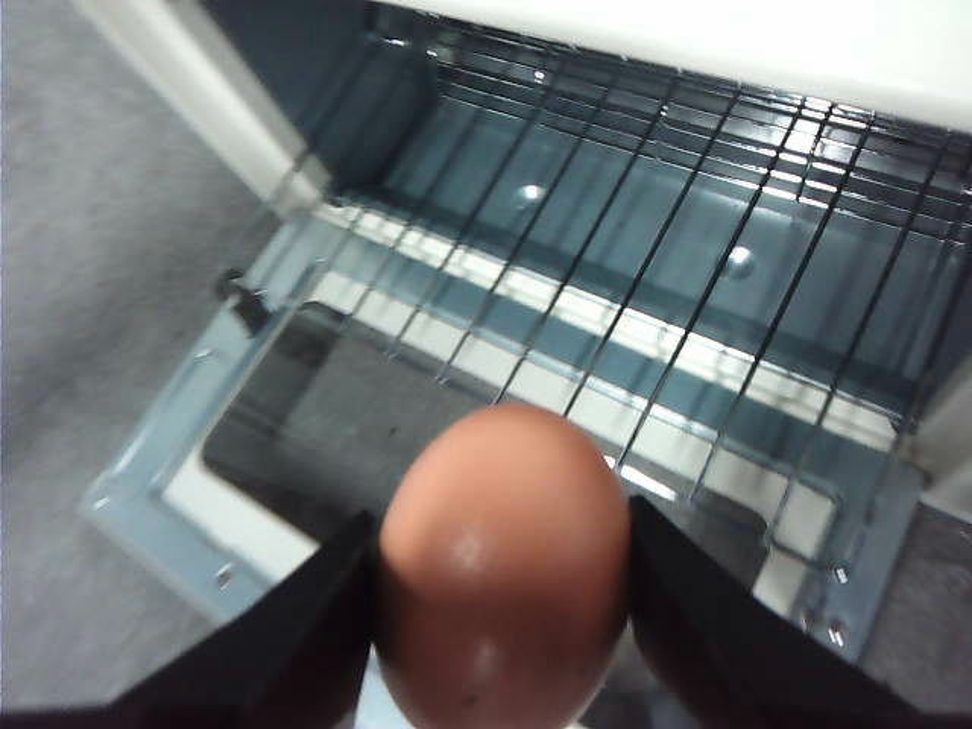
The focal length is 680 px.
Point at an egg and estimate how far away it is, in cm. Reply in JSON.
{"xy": [504, 539], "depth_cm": 9.6}
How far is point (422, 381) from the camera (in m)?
0.324
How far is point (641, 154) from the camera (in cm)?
31.7
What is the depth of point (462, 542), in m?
0.097
